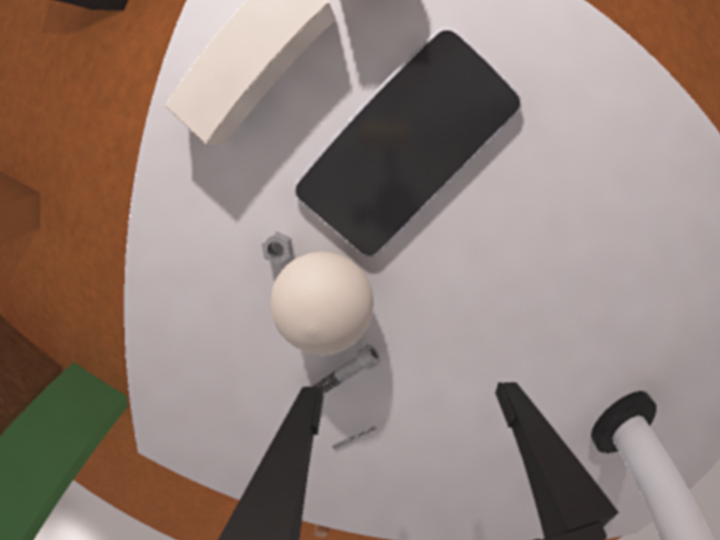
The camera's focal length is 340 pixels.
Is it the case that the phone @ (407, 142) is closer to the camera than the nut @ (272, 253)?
Yes

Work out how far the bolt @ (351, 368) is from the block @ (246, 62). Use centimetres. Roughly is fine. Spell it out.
Twenty-three centimetres

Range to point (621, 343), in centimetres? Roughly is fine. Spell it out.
Twenty-five centimetres

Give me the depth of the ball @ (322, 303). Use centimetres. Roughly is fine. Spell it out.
Eighteen centimetres

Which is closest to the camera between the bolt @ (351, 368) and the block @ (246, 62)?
The block

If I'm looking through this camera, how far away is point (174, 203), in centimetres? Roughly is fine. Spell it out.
Twenty-three centimetres

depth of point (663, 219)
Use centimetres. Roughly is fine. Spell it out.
Twenty centimetres

